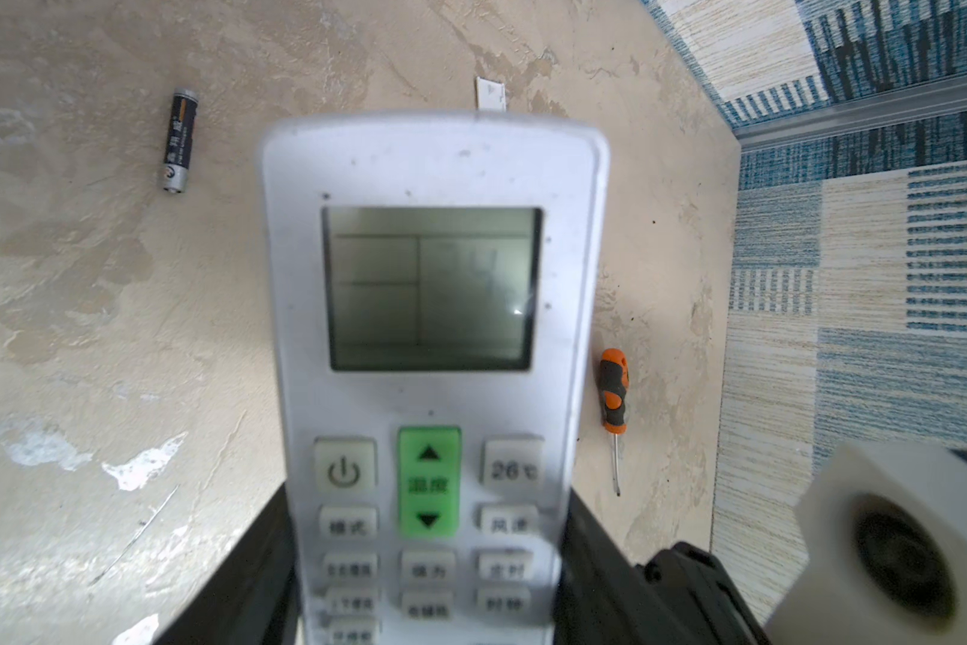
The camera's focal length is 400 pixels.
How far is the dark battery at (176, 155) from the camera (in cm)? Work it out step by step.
Physical span ≈ 4.3 cm
Edge pixels: (171, 191), (188, 90)
Apparent span = √((188 − 171)² + (191 − 90)²) = 102 px
Depth = focal length × physical span / apparent span = 400 × 4.3 / 102 = 16.9 cm
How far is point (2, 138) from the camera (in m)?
0.149
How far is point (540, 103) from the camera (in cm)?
34.4
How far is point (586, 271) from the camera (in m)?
0.065
